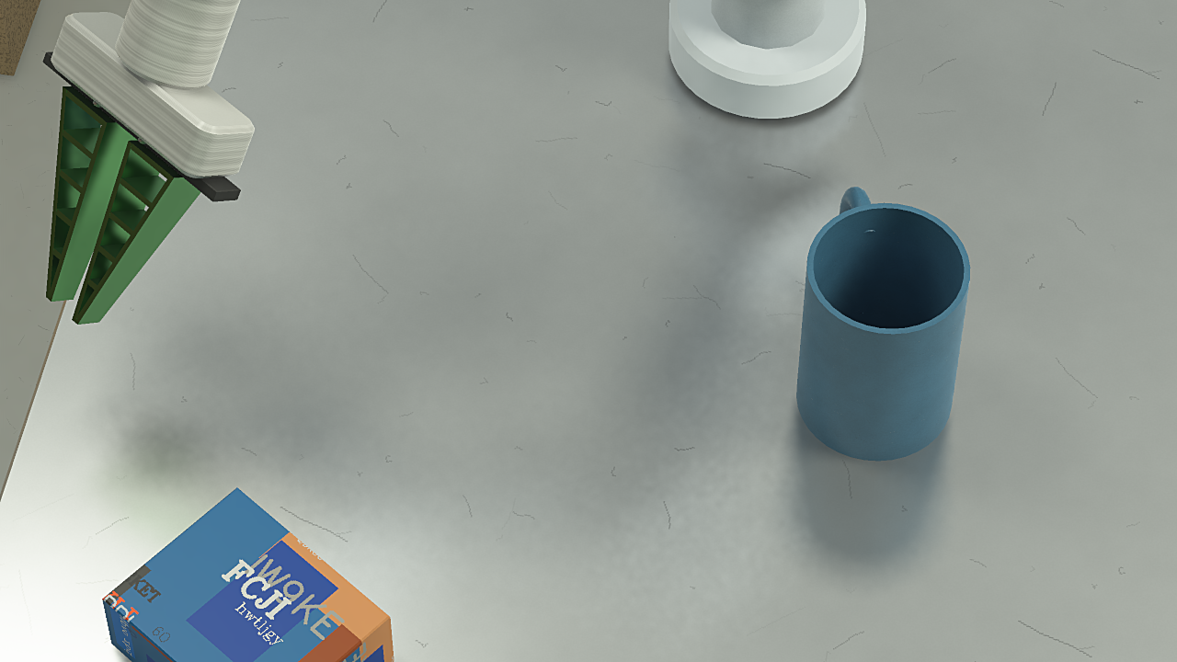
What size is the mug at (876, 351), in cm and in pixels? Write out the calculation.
Real size: about 13.0 cm
Opposite edges: (861, 459), (897, 204)
Apparent size = sqrt((897 - 861)^2 + (459 - 204)^2) = 258 px
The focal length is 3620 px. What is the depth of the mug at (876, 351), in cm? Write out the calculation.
Distance from the camera = focal length * real size / apparent size = 3620 * 13.0 / 258 = 182.4 cm
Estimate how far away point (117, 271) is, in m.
1.702
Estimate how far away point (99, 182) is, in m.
1.708
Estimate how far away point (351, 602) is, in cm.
168.3
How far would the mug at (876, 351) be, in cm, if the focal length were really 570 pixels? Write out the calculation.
Distance from the camera = focal length * real size / apparent size = 570 * 13.0 / 258 = 28.7 cm
